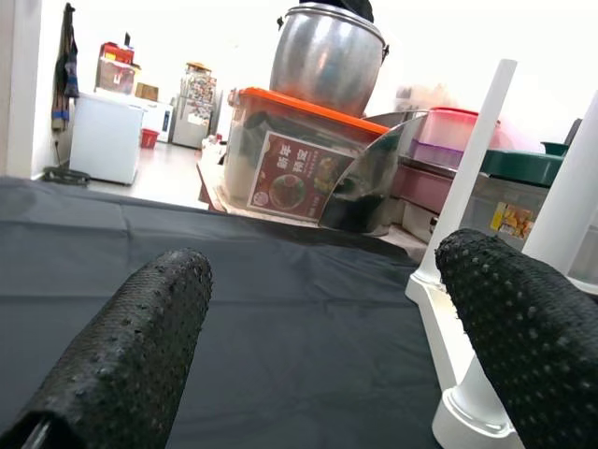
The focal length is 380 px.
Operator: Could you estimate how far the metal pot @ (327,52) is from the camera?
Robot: 938mm
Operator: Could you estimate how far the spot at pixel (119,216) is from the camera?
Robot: 653mm
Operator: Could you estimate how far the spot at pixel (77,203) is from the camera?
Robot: 662mm
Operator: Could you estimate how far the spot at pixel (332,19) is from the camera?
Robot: 919mm
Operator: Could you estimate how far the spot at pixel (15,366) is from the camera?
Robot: 290mm
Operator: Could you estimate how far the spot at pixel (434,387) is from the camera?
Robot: 407mm
